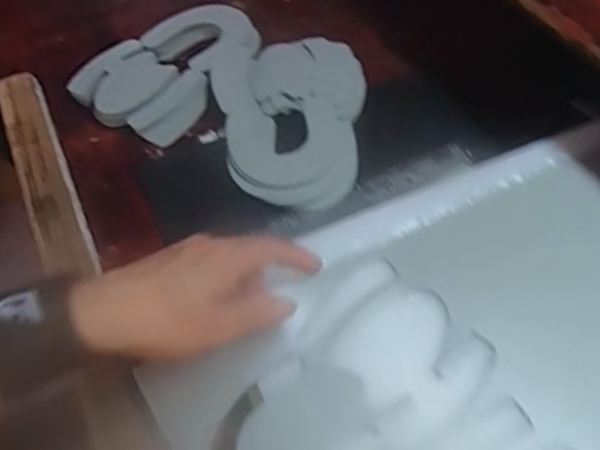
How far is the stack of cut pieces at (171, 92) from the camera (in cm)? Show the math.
Opposite edges: (229, 5), (108, 127)
Real size ≈ 16.3 cm
Size in pixels = √((229 − 108)² + (127 − 5)²) = 172 px
Focal length ≈ 660 px
Distance from the camera = focal length × real size / size in pixels = 660 × 16.3 / 172 = 62.5 cm
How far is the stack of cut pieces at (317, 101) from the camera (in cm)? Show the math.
Opposite edges: (288, 43), (288, 207)
Real size ≈ 14.2 cm
Size in pixels = 207 − 43 = 164 px
Distance from the camera = focal length × real size / size in pixels = 660 × 14.2 / 164 = 57.1 cm
